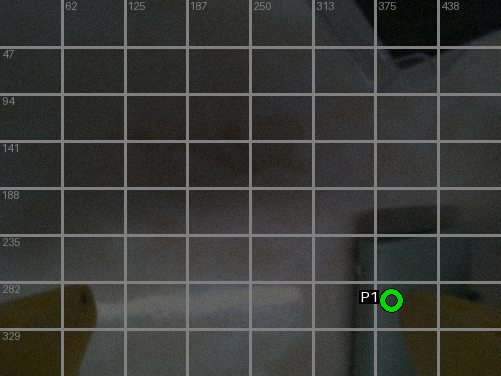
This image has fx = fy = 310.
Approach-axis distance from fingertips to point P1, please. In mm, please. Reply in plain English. Moving straight along its axis, the tool tip reaches the level of point P1 after 44 mm.
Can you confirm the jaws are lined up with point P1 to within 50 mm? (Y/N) N
